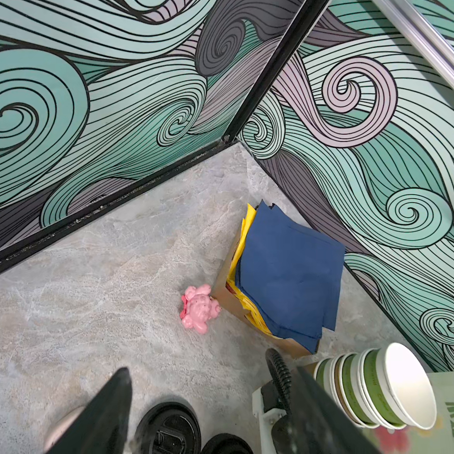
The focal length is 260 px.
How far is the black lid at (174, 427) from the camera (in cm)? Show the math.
Actual size ~ 8.1 cm
Edge pixels: (137, 427), (198, 427)
Size in pixels = 198 - 137 = 61 px
Distance from the camera = focal length * actual size / size in pixels = 260 * 8.1 / 61 = 34.5 cm
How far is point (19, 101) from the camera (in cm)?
25.5
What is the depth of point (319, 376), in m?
0.39
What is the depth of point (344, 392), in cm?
35.0
